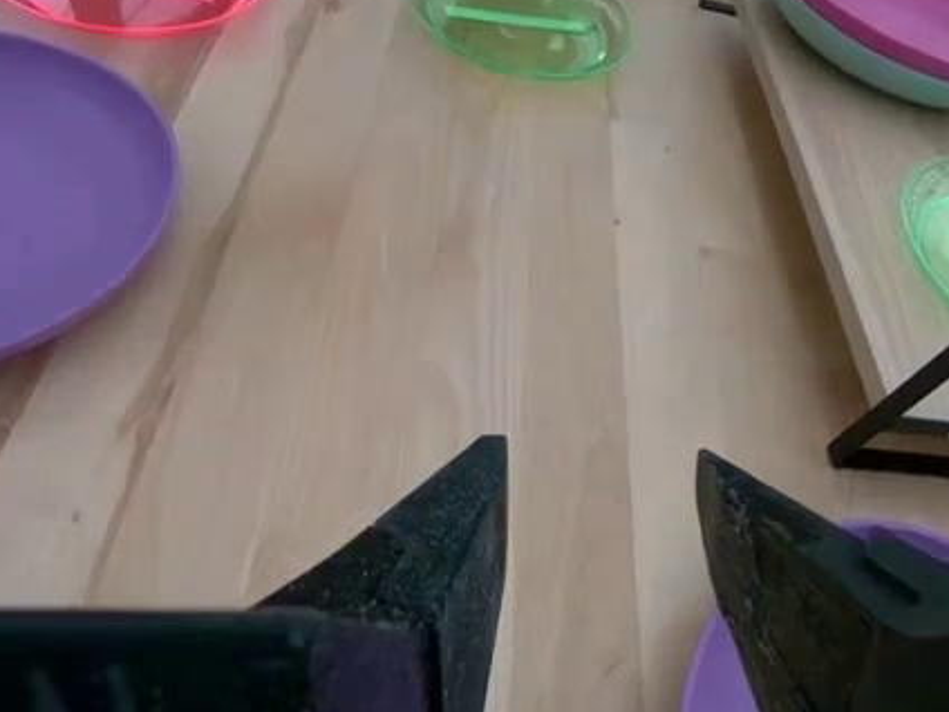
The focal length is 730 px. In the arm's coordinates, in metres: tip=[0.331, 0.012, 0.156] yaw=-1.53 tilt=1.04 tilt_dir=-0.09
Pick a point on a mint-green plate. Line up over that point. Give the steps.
Mint-green plate: pixel (856, 61)
Going straight down, the gripper lands at: (450, 703)
Error right in the image ≈ 0.209 m
Error up in the image ≈ 0.337 m
Image right, in the arm's axes = (cos(yaw), sin(yaw)) = (cos(-1.53), sin(-1.53)) = (0.041, -0.999)
Image up, in the arm's axes = (-sin(yaw), cos(yaw)) = (0.999, 0.041)
Move = error right · image right + error up · image up = 0.209 · (0.041, -0.999) + 0.337 · (0.999, 0.041) = (0.345, -0.195) m
Target = tip + move = (0.331, 0.012) + (0.345, -0.195) = (0.676, -0.183) m
Distance to move = √(0.345² + (-0.195)²) = 0.396 m
Lined up before the move (within 0.02 m)? 0.396 ≥ 0.02, so no
